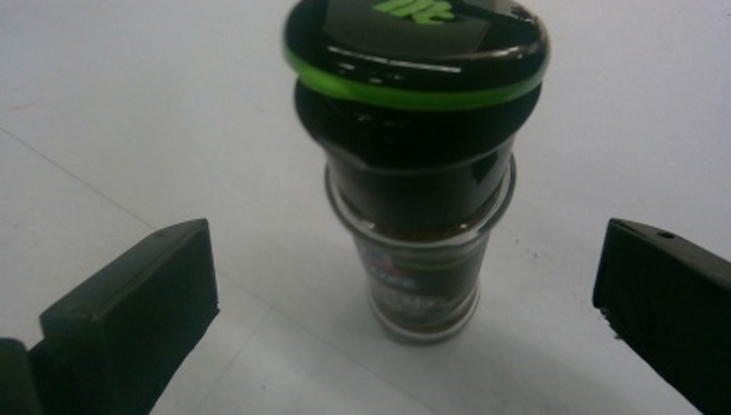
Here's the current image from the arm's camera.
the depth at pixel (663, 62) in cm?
19.9

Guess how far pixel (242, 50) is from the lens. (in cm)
26.1

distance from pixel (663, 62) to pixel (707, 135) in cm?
5.2

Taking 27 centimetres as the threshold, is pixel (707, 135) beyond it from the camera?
No.

